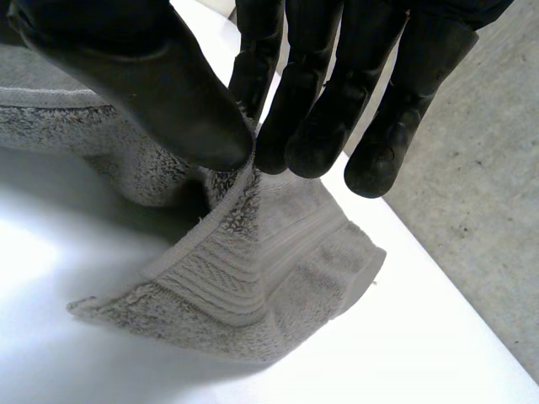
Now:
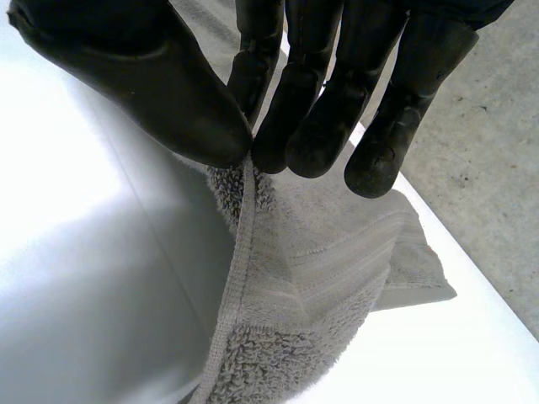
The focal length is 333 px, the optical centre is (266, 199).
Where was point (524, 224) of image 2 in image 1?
[524, 275]
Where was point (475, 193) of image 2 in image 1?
[475, 243]
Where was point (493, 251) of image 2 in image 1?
[495, 301]
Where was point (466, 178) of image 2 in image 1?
[465, 228]
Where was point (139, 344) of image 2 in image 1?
out of view
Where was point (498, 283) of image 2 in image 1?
[503, 334]
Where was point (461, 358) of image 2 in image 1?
out of view
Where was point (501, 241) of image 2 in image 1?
[503, 291]
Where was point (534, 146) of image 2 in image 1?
[528, 200]
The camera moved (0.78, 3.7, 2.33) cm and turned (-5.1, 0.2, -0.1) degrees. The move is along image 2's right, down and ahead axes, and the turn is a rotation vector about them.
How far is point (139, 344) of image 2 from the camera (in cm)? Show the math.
In image 1: out of view, so can't triangulate
Estimated depth ≈ 14.7 cm
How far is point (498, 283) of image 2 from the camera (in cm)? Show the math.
In image 1: (503, 334)
Lens distortion: small
With the camera's turn undone = (503, 334) rotated by (5.1, -0.2, 0.1) degrees = (494, 301)
Parallax in y = 301 - 283 = 18 px
Pixels from centre = 301 - 199 = 102 px
Depth = (focal length * move down - pixels from centre * move ahead) / parallax = (333 * 3.7 - 102 * 2.33) / 18 = (1232.1 - 237.66) / 18 = 994.44 / 18 = 55.2 cm
